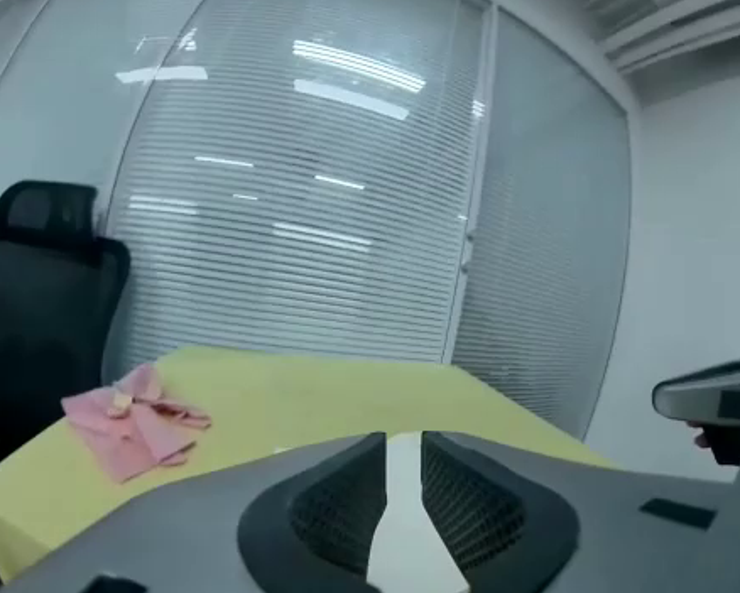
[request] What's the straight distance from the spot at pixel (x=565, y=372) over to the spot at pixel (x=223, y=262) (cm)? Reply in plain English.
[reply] From the spot at pixel (x=565, y=372) to the spot at pixel (x=223, y=262) it is 137.7 centimetres.
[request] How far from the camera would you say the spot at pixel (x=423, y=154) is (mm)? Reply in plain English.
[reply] The distance from the camera to the spot at pixel (x=423, y=154) is 708 millimetres.
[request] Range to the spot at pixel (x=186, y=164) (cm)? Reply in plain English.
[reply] The spot at pixel (x=186, y=164) appears at a camera distance of 57.2 centimetres.
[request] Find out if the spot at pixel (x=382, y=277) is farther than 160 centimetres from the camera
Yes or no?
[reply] no
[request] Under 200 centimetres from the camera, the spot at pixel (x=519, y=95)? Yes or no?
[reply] yes
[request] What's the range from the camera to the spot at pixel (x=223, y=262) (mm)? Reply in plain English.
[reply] The distance between the lens and the spot at pixel (x=223, y=262) is 617 millimetres.
